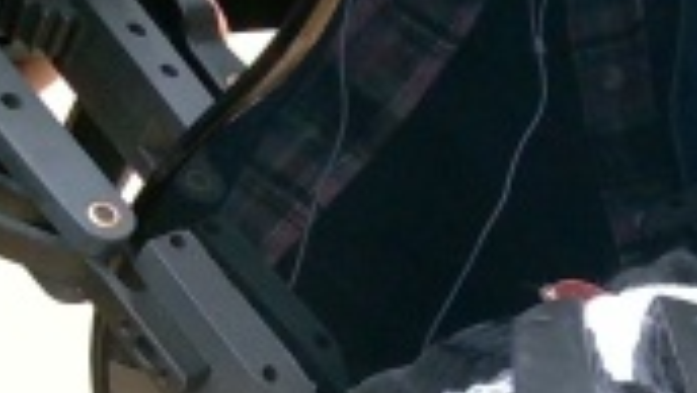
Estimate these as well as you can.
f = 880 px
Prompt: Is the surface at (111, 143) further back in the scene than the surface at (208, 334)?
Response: yes

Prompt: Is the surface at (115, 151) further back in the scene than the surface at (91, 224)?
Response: yes

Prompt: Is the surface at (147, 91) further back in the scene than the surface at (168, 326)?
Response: yes

